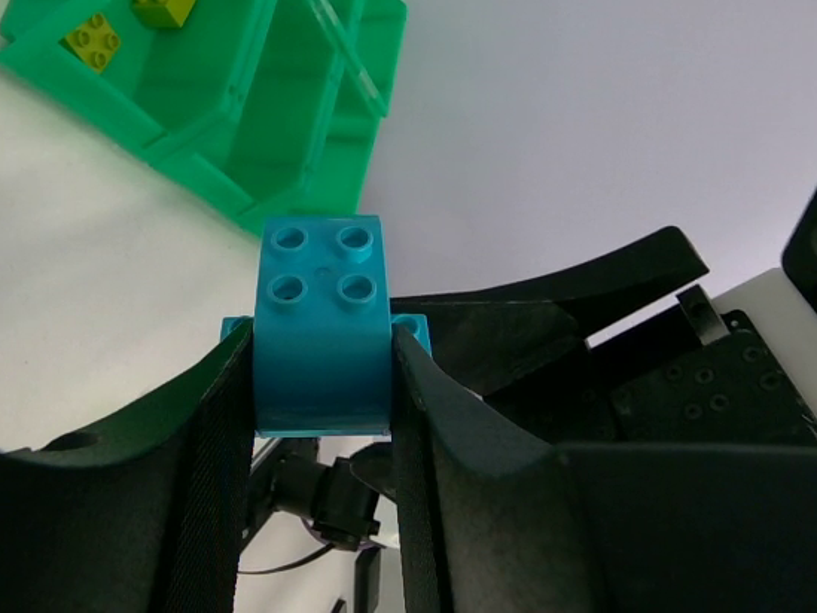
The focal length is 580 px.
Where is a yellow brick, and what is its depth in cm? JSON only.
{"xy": [162, 3], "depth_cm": 38.1}
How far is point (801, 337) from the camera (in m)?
0.175
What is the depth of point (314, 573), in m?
0.860
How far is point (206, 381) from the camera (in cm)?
10.0
